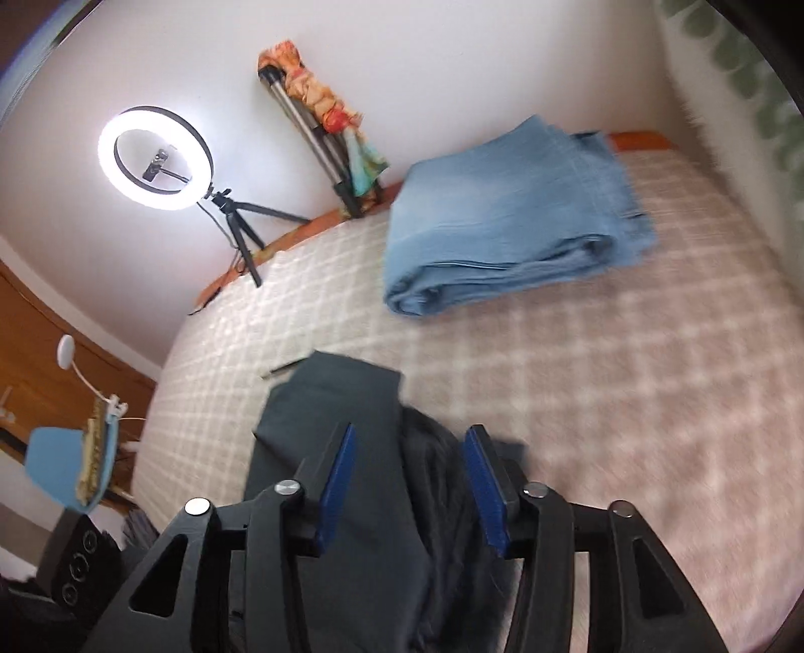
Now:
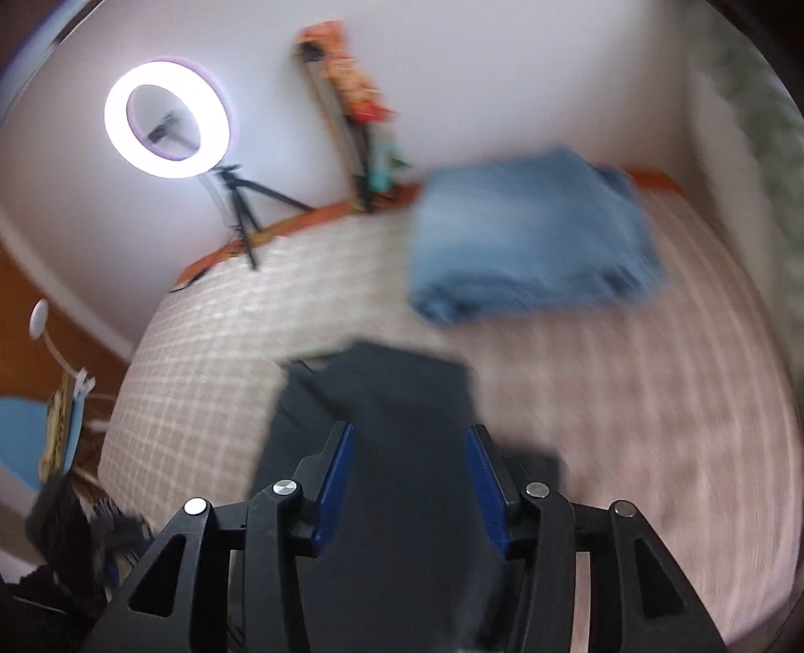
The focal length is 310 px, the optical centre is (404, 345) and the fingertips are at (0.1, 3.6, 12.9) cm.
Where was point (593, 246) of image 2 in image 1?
[564, 213]
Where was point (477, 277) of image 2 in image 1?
[443, 264]
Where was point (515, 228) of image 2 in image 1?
[485, 209]
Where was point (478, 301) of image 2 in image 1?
[446, 288]
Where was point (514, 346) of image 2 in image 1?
[489, 331]
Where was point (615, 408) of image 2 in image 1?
[602, 387]
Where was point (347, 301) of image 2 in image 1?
[335, 305]
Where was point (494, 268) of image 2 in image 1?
[461, 253]
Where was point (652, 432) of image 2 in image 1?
[646, 411]
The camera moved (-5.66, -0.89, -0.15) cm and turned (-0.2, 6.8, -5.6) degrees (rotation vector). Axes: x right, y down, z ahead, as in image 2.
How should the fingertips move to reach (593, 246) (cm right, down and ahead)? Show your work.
Match in image 1: (564, 213)
Lens distortion: too large to triangulate
Depth ~ 24.1 cm
Right of the camera ~ 17.8 cm
Down from the camera ~ -9.3 cm
From the fingertips = (right, down, depth) - fingertips = (17.8, -9.3, 24.1) - (0.1, 3.6, 12.9) = (17.7, -12.9, 11.2) cm
Is that point where the fingertips would close? no
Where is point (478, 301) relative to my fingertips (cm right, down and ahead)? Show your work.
Match in image 1: (446, 288)
Lens distortion: small
With the camera's turn undone = (446, 288) rotated by (0.2, -6.8, 5.6) degrees = (414, 290)
Disparity in x = 414 - 478 = -64 px
Pixels from centre = 414 - 404 = 10 px
Depth = (focal length * move right - pixels from centre * move ahead) / disparity = (310 * (-5.66) - 10 * (-0.15)) / (-64) = (-1754.6 - (-1.5)) / (-64) = -1753.1 / (-64) = 27.4 cm
Right of the camera ~ 6.7 cm
Down from the camera ~ -4.0 cm
From the fingertips = (right, down, depth) - fingertips = (6.7, -4.0, 27.4) - (0.1, 3.6, 12.9) = (6.6, -7.6, 14.5) cm
Is that point where the fingertips would close? no
